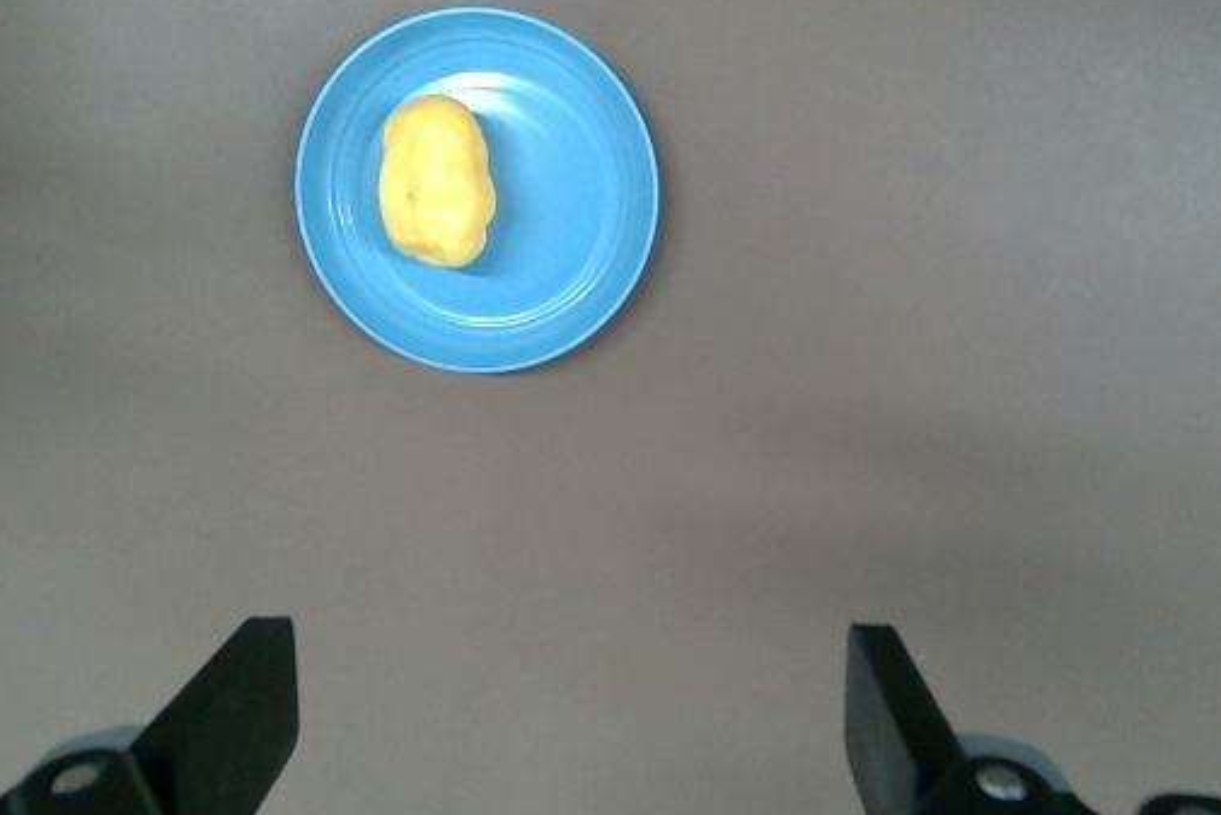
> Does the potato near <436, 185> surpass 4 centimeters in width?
Yep.
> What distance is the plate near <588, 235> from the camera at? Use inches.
Around 20.8 inches.
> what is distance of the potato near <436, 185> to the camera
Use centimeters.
Around 48.0 centimeters.
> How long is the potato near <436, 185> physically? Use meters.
Around 0.088 meters.
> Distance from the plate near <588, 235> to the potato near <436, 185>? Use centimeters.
Around 9.3 centimeters.
